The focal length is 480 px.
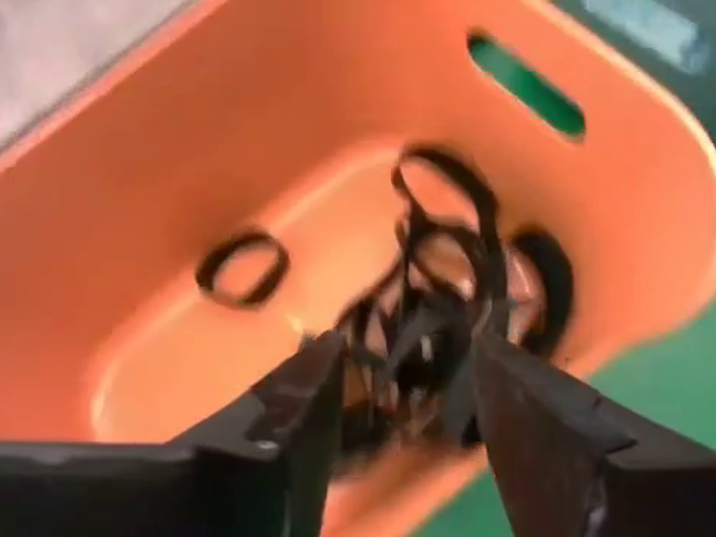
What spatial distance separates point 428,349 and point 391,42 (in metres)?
0.140

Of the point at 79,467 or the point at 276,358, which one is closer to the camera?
the point at 79,467

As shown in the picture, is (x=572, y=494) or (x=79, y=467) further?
(x=572, y=494)

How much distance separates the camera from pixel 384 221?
0.863 feet

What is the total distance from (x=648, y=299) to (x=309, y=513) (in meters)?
0.127

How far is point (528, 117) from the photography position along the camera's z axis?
190mm

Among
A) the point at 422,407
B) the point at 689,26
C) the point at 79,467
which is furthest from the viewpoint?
the point at 422,407

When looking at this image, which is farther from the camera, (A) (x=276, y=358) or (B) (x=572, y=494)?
(A) (x=276, y=358)

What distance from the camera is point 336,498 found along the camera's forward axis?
0.738ft

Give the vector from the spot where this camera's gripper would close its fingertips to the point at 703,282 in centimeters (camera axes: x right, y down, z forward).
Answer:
(8.0, -1.6, 1.5)

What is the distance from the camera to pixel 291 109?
0.236 meters

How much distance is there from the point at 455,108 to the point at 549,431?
18.5cm

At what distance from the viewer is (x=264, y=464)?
0.053 m

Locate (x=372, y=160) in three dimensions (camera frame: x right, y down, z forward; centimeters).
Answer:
(0.8, -6.1, 27.6)

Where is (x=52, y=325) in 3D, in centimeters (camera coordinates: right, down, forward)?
(-14.6, 2.8, 22.8)

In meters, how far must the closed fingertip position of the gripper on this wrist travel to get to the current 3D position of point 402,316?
0.131

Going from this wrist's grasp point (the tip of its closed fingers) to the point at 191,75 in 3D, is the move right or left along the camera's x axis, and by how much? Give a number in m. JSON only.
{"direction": "left", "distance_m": 0.075}

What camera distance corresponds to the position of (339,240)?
26.4 cm

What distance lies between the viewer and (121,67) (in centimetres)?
17.7

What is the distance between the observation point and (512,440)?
0.079 meters

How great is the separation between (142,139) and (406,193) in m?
0.132

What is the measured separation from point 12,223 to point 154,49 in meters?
0.087

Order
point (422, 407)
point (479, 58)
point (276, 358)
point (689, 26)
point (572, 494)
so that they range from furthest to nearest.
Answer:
point (276, 358), point (422, 407), point (479, 58), point (689, 26), point (572, 494)

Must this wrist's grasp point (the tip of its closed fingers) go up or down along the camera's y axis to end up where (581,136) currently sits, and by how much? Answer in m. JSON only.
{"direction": "up", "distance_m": 0.068}

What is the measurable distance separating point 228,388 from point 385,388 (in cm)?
8.1

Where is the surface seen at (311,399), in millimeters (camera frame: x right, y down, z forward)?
(-7, 20, 72)

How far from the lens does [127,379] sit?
25.1 cm
